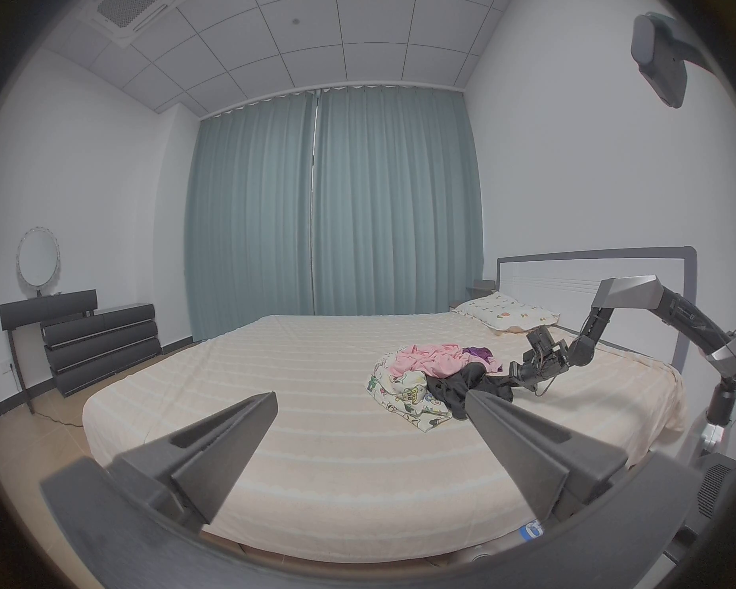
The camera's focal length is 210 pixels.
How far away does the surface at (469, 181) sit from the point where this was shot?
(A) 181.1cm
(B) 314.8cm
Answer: A
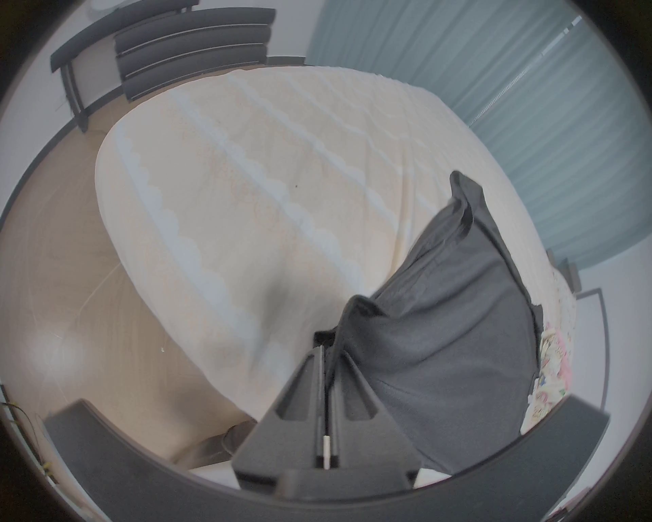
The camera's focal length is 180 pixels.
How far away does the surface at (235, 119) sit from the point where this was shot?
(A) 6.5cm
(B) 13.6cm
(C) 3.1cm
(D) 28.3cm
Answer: B
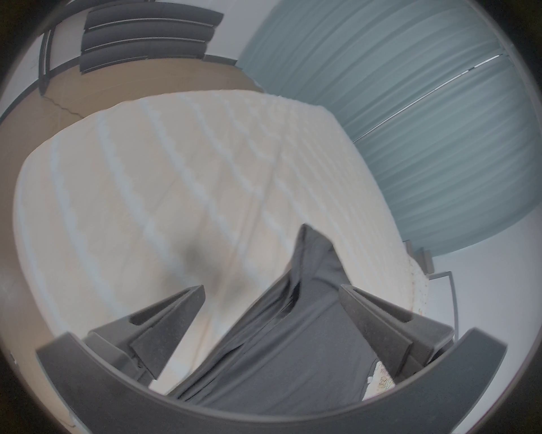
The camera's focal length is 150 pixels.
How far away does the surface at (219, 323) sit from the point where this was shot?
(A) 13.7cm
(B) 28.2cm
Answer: A
